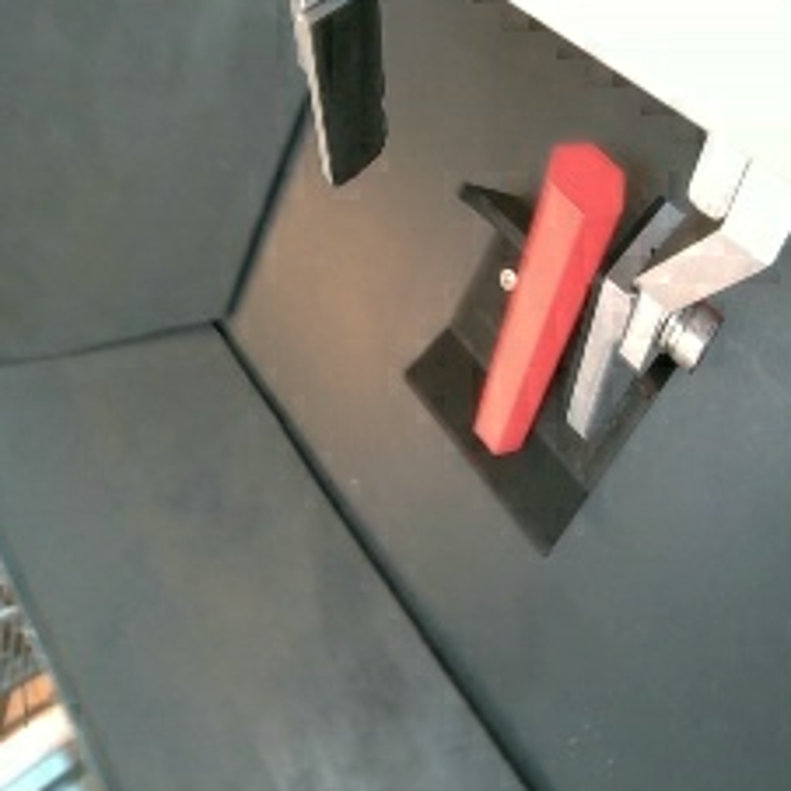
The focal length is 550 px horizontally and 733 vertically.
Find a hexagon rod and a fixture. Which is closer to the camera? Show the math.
Hexagon rod: pixel (537, 299), depth ~ 24.0 cm
Fixture: pixel (526, 446), depth ~ 33.4 cm
Depths: 24.0 < 33.4
Answer: hexagon rod
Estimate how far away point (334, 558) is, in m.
0.413
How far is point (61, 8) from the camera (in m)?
0.361
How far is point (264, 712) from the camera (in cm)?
37.7
